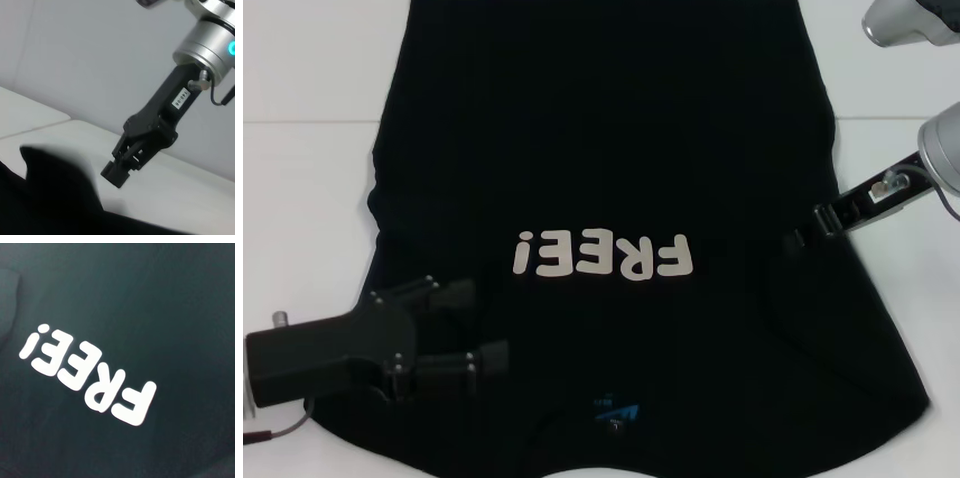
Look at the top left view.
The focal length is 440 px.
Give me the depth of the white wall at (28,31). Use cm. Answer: About 92.2 cm.
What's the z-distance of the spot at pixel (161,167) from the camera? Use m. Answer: The depth is 0.782 m.
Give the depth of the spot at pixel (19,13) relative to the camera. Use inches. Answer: Roughly 36.3 in from the viewpoint.
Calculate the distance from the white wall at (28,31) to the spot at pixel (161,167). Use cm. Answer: approx 40.1 cm
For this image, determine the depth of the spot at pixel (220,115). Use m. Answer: Somewhere near 0.823 m.
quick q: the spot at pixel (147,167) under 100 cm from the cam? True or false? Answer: True.
